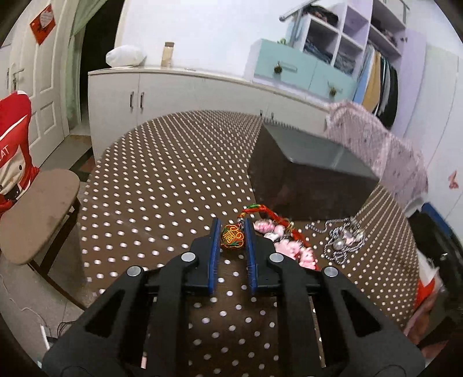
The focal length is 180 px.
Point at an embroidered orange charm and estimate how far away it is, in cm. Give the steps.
Pixel: (232, 238)
Opposite edges: (232, 248), (233, 224)
Span in the image = √((233 - 232)² + (248 - 224)²) = 24 px
Real span ≈ 1.6 cm
Distance = focal length · real span / span in the image = 180 · 1.6 / 24 = 12.0 cm
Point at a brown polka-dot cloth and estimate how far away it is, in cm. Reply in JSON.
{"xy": [156, 189], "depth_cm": 16.8}
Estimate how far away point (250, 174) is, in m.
0.22
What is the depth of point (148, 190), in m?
0.16
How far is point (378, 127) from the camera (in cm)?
65.0
